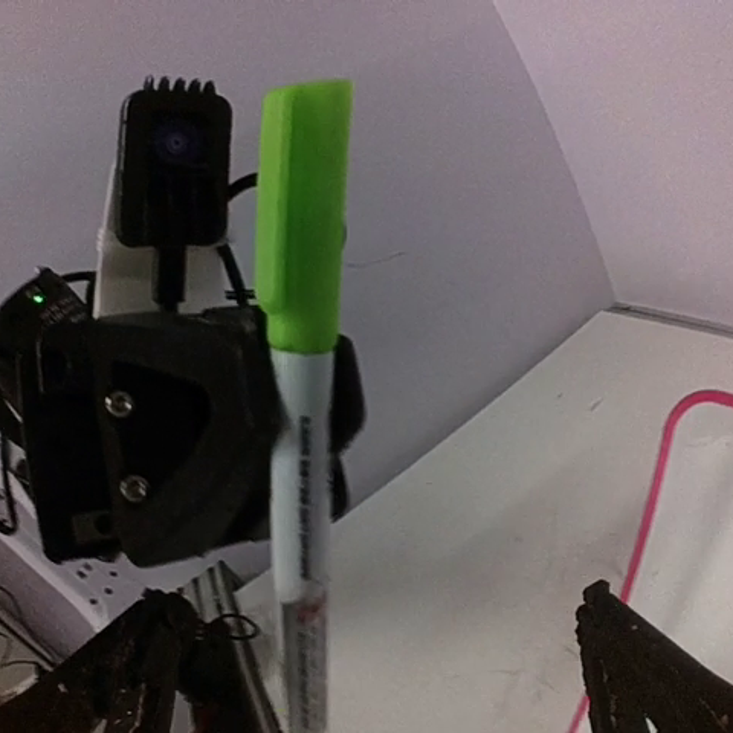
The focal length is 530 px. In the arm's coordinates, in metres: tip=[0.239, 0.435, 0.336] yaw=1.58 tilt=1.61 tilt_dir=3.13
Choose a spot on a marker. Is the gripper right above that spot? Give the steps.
Marker: at (303, 153)
Spot straight below the gripper: (382, 631)
Gap right in the picture ≈ 0.029 m (as if seen from straight overhead; perspective puts the point's pixel left of the landing spot)
Gap up in the picture ≈ 0.009 m
Picture right, in the arm's axes = (cos(yaw), sin(yaw)) = (cos(1.58), sin(1.58)) = (-0.009, 1.000)
Picture up, in the arm's axes = (-sin(yaw), cos(yaw)) = (-1.000, -0.009)
Move = gap right · picture right + gap up · picture up = 0.029 · (-0.009, 1.000) + 0.009 · (-1.000, -0.009) = (-0.009, 0.029) m
New position = tip + move = (0.239, 0.435) + (-0.009, 0.029) = (0.230, 0.464) m
Length of the move = √((-0.009)² + 0.029²) = 0.030 m
Lined up (within 0.02 m)? 0.030 ≥ 0.02, so no
